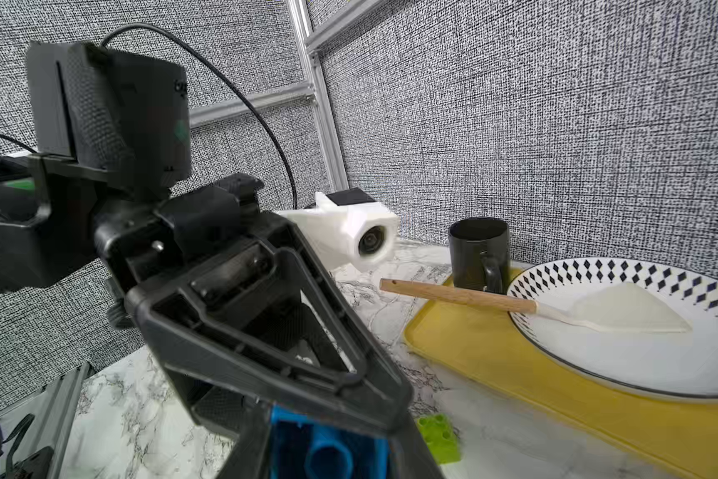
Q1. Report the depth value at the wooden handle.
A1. I'd say 327 mm.

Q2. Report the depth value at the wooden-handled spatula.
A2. I'd say 327 mm.

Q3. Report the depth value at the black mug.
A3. I'd say 393 mm.

